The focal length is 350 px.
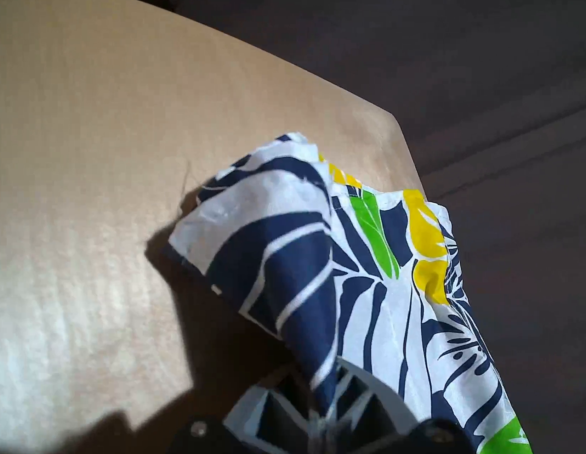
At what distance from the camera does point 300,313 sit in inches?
3.60

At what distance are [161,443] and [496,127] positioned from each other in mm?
924

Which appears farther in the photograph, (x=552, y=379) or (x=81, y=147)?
(x=552, y=379)

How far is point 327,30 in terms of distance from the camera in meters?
0.98

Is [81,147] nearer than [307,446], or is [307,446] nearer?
[307,446]

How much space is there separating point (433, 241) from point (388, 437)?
228 millimetres

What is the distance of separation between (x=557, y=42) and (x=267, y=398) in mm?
975

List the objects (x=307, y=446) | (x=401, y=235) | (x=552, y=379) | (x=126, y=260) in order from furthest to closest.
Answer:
(x=552, y=379) > (x=401, y=235) > (x=126, y=260) > (x=307, y=446)

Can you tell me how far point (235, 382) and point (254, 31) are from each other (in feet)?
4.03

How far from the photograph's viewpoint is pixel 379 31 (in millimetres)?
904

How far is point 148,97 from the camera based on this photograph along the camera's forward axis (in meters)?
0.12

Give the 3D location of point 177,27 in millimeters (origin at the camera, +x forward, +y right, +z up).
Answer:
(150, -51, 87)

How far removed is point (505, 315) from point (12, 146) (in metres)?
1.00

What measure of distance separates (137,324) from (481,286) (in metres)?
0.93

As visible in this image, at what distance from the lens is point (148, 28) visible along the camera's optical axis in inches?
5.35

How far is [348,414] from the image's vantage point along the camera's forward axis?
0.280 feet

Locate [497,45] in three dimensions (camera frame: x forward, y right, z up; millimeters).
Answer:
(755, 480, 444)

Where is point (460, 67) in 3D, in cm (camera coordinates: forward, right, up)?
(81.0, 40.6, 40.1)

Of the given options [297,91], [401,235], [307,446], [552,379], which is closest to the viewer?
[307,446]

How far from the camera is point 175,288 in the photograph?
10.7 centimetres

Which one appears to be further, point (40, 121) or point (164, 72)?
point (164, 72)

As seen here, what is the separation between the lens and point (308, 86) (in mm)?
237

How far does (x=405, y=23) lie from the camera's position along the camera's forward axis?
0.86 metres
